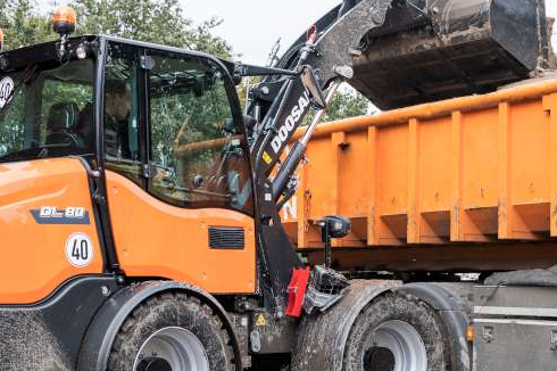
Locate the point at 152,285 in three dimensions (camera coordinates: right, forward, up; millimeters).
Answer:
(-798, 6381, -632)

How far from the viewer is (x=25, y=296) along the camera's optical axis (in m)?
5.97

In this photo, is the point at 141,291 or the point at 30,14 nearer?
the point at 141,291

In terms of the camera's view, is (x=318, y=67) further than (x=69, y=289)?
Yes

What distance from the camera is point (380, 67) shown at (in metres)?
9.49

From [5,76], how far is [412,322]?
3576mm

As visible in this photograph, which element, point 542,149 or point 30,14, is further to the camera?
point 30,14

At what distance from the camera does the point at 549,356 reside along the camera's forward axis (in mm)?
7223

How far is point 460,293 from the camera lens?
319 inches

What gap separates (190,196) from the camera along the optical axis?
6.91 metres

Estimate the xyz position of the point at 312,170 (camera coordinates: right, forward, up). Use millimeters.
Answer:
(320, 9649, 147)

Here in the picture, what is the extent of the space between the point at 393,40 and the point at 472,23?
0.84 metres

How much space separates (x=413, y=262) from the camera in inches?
365

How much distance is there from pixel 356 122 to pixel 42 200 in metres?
3.83

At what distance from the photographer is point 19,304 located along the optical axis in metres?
5.95

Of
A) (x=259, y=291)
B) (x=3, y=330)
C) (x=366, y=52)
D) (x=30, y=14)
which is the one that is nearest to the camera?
(x=3, y=330)

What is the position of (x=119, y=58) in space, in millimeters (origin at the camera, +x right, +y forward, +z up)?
(-1044, 6613, 835)

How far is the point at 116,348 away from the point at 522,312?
3.20 m

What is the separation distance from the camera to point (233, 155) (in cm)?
722

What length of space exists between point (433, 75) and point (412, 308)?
2458 mm

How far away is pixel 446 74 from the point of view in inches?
363

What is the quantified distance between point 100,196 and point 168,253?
65cm

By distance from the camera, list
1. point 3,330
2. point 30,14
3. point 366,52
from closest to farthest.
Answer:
1. point 3,330
2. point 366,52
3. point 30,14
